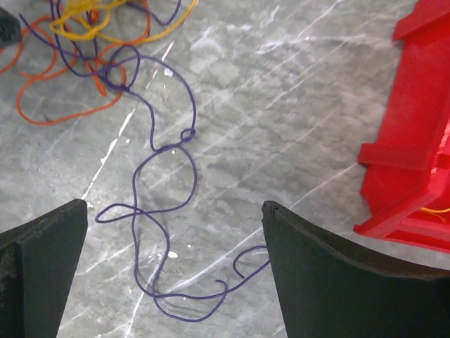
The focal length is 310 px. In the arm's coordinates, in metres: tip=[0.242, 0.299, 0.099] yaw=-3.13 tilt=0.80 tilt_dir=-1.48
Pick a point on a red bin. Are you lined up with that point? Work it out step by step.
Red bin: at (422, 169)
Spot straight below the gripper: (186, 182)
Offset right in the image ≈ 0.130 m
Offset up in the image ≈ 0.017 m
Image right, in the arm's axes = (cos(yaw), sin(yaw)) = (cos(-3.13), sin(-3.13)) = (-1.000, -0.012)
Image up, in the arm's axes = (-sin(yaw), cos(yaw)) = (0.012, -1.000)
Move = offset right × image right + offset up × image up = 0.130 × (-1.000, -0.012) + 0.017 × (0.012, -1.000) = (-0.130, -0.019) m
New position = tip + move = (0.242, 0.299) + (-0.130, -0.019) = (0.112, 0.280) m
Distance to move = √((-0.130)² + (-0.019)²) = 0.131 m
Lined up (within 0.02 m)? 0.131 ≥ 0.02, so no
